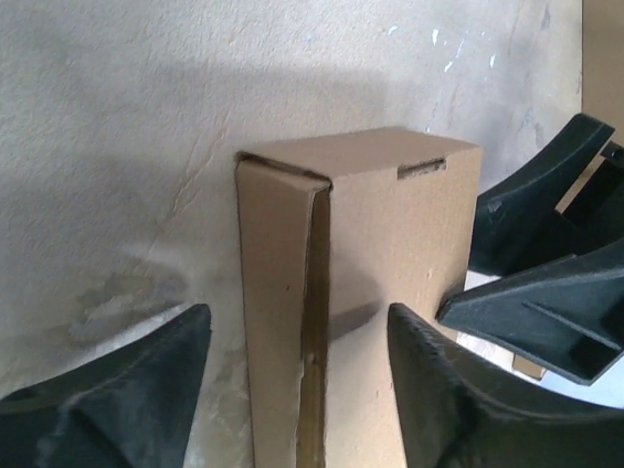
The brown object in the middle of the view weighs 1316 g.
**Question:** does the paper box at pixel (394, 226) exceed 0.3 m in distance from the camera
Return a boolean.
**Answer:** false

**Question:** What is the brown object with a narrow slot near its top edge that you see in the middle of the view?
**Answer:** It is a cardboard box.

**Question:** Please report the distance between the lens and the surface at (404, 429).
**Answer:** The depth is 0.120 m.

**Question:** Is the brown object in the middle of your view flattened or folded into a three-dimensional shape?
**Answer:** folded into a three-dimensional shape

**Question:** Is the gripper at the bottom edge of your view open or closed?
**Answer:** Your gripper is open, with its two fingers apart.

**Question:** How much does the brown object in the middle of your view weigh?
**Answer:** It weighs 1316 g.

